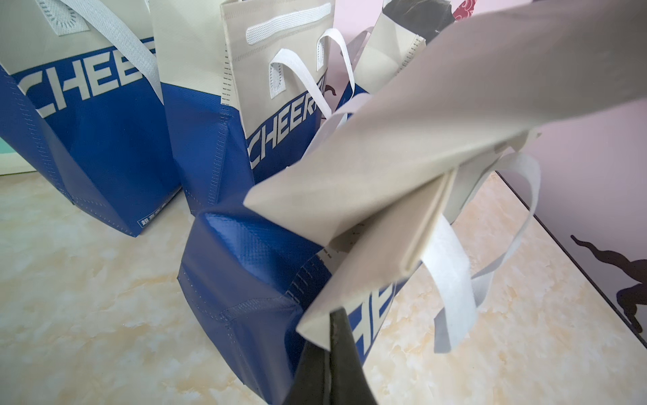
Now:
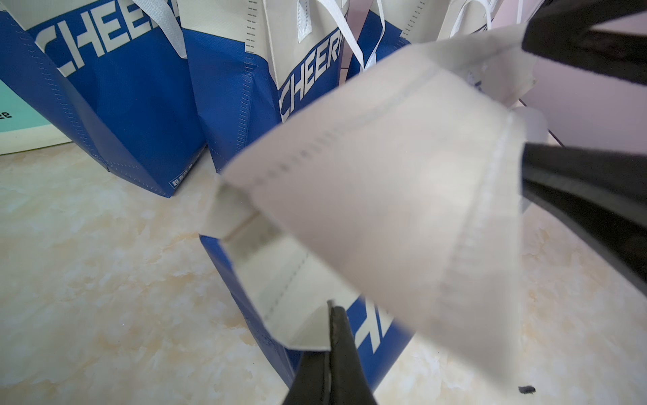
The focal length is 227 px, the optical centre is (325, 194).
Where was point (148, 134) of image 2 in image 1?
[120, 176]
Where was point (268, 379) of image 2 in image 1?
out of view
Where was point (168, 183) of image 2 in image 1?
[136, 222]
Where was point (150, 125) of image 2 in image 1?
[124, 168]
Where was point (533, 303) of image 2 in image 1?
[503, 366]
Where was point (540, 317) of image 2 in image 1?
[510, 382]
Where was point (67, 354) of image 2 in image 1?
out of view
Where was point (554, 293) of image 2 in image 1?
[523, 355]
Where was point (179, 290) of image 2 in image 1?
[129, 344]
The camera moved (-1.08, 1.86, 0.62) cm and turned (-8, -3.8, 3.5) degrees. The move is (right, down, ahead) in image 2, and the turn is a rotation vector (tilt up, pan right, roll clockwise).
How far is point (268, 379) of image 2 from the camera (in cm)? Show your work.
Match in image 1: out of view, so can't triangulate
Estimated depth ~ 22.7 cm
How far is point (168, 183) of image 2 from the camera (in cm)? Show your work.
Match in image 1: (136, 222)
Lens distortion: small
Corrected for the turn = (136, 222) rotated by (8, 3.8, -3.5) degrees = (163, 200)
Parallax in y = 200 - 183 = 17 px
Pixels from centre = 200 - 194 = 6 px
Depth = (focal length * move down - pixels from centre * move ahead) / parallax = (227 * 1.86 - 6 * 0.62) / 17 = (422.22 - 3.72) / 17 = 418.5 / 17 = 24.6 cm
